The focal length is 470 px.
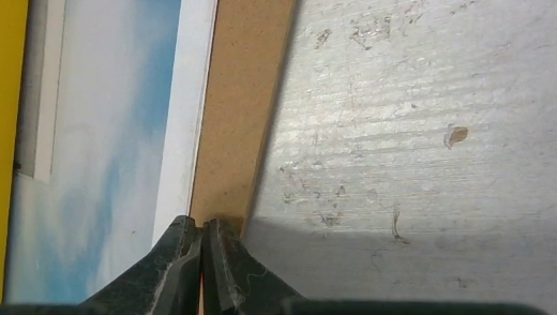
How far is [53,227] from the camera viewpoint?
18.9cm

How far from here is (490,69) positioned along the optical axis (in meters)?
0.120

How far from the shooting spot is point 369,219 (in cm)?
13.4

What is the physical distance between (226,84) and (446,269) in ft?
0.268

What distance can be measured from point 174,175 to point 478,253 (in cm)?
9.4

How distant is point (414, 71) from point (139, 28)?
3.68 inches

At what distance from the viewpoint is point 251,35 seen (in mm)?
143

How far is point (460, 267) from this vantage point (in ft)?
0.407

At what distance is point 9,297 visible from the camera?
0.206 meters

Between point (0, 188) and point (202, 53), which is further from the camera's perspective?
point (0, 188)

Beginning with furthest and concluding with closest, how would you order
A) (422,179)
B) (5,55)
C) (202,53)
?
(5,55) > (202,53) > (422,179)

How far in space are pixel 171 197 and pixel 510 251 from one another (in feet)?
0.331

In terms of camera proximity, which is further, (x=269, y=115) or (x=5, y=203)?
(x=5, y=203)

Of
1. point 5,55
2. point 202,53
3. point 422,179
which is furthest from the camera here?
point 5,55

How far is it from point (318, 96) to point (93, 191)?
9.7cm

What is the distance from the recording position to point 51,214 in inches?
7.44

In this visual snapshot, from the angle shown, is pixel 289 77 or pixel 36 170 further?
pixel 36 170

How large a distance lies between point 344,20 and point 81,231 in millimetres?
128

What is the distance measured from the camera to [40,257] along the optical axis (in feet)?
0.637

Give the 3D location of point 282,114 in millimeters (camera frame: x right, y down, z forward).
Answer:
(1, -13, 144)

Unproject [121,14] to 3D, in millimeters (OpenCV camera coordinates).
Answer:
(-58, -53, 165)

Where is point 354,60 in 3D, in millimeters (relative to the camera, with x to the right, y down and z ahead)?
(20, -27, 135)

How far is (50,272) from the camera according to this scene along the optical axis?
0.627 ft
